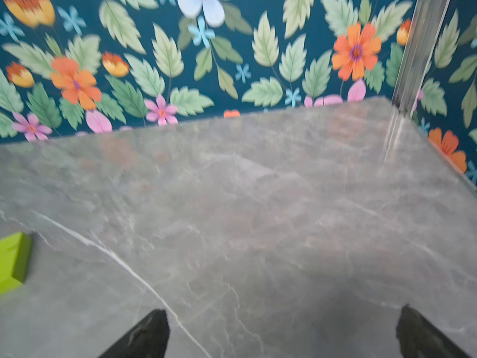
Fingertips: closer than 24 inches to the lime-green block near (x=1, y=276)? yes
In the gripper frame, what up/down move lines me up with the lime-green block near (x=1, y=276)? 3.4 inches down
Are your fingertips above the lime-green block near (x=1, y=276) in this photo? no
